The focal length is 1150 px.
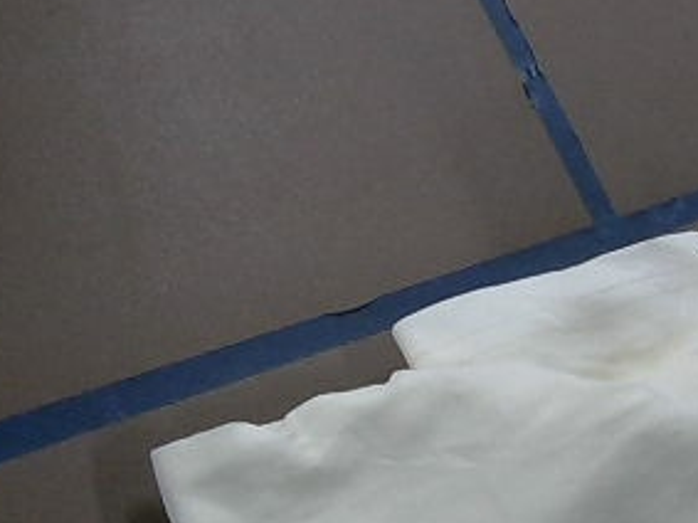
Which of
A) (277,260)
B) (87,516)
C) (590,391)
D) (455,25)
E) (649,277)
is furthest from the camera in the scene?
(455,25)

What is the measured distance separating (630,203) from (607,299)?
0.160 feet

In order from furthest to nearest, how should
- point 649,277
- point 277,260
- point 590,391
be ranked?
point 649,277 > point 277,260 > point 590,391

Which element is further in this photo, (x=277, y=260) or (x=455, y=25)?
(x=455, y=25)

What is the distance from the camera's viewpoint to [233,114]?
0.339 metres

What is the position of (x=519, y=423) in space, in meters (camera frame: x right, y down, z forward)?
(0.044, 0.042, 0.296)

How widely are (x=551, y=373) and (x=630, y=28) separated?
0.155 metres

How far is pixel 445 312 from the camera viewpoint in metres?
0.326

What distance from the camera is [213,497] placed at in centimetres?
28.2

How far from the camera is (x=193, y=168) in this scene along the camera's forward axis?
328 mm

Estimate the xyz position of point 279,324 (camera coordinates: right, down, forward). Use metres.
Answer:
(-0.019, 0.017, 0.317)

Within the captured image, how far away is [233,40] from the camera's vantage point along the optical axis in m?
0.349

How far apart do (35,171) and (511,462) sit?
0.477ft

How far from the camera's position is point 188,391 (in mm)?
302

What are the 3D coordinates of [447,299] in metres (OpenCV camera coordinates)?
(0.028, 0.011, 0.329)

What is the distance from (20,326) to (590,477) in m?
0.148

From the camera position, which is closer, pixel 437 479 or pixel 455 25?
pixel 437 479

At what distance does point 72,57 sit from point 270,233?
0.071 meters

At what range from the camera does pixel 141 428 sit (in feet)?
0.964

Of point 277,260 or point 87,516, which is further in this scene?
point 277,260

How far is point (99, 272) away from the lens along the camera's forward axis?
30.8cm

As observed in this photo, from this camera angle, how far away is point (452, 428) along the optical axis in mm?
295
